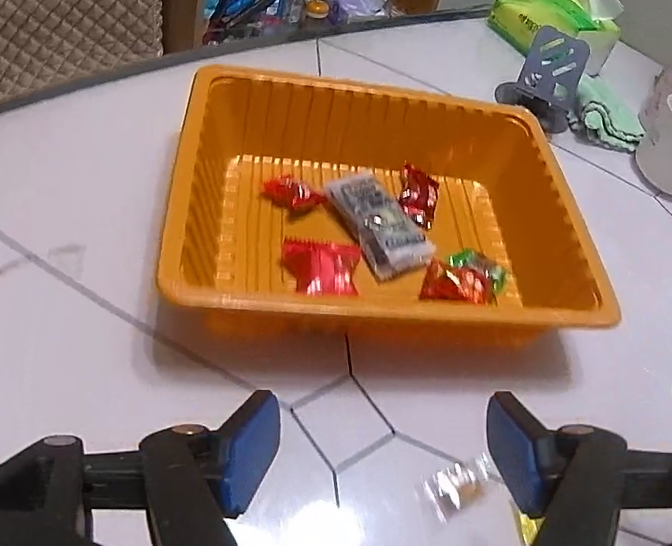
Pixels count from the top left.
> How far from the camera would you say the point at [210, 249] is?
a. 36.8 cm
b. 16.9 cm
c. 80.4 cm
a. 36.8 cm
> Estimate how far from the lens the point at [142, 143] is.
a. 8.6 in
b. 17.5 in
b. 17.5 in
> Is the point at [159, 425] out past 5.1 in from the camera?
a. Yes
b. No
a. Yes
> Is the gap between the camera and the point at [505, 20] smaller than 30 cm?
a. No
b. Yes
a. No
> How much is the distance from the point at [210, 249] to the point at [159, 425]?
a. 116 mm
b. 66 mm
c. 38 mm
a. 116 mm
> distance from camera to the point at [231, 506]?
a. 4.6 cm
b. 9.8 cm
b. 9.8 cm
